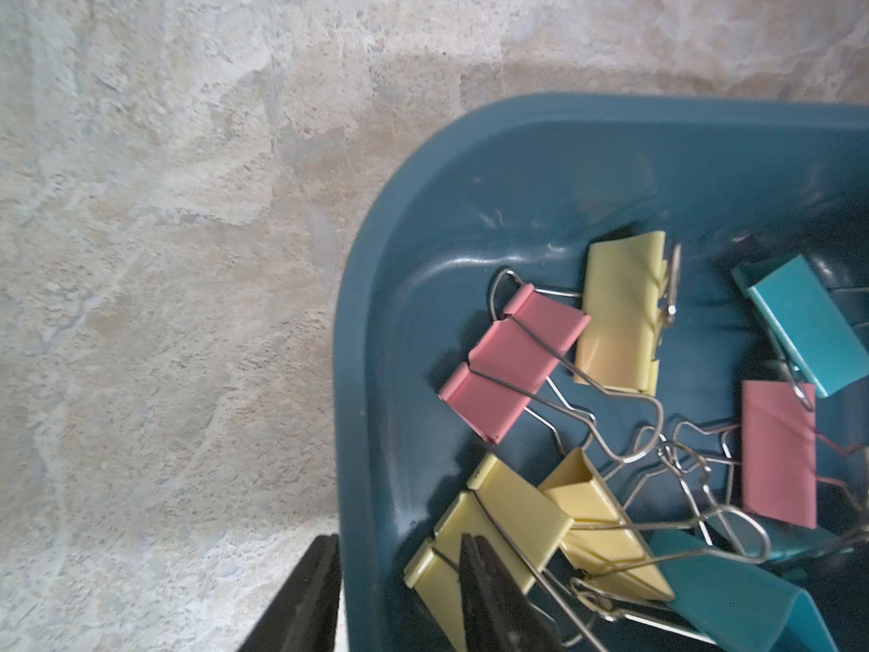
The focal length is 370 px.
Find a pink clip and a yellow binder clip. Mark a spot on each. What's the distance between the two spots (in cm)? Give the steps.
Pink clip: at (510, 357), depth ≈ 12.7 cm
Yellow binder clip: at (630, 275), depth ≈ 12.4 cm
Gap in the image plane ≈ 4.8 cm
Depth gap = 12.7 − 12.4 = 0.3 cm
Total distance = √(gap in the image plane² + depth gap²) = √(4.8² + 0.3²) = 4.8 cm
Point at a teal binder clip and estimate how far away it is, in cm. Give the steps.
Position in the image: (816, 341)
Opposite edges: (771, 341), (832, 301)
Size in the image = √((832 − 771)² + (341 − 301)²) = 73 px
True size ≈ 2.9 cm
Distance = focal length × true size / size in the image = 370 × 2.9 / 73 = 14.7 cm
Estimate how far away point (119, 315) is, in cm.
11.2
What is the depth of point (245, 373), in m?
0.119
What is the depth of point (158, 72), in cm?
11.4
